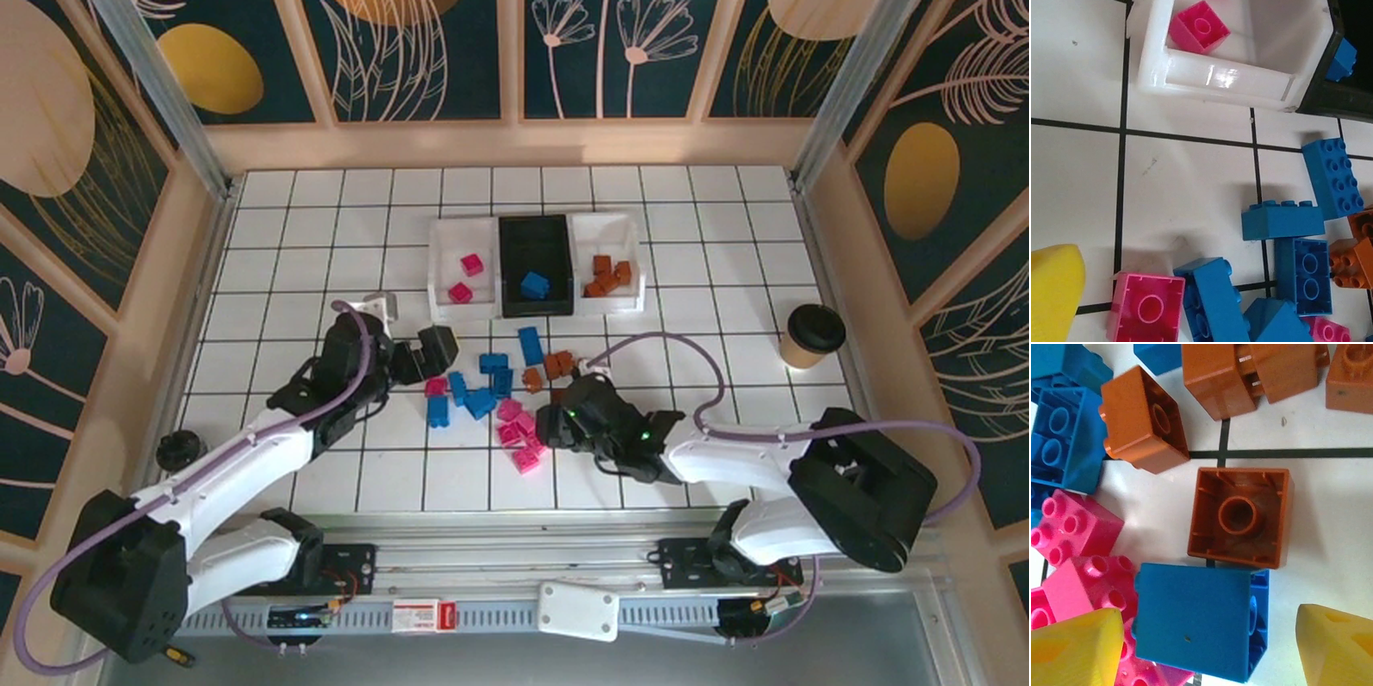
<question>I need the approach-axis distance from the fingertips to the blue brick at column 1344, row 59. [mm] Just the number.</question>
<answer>236</answer>
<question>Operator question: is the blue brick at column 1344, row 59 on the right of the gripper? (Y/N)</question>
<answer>Y.</answer>
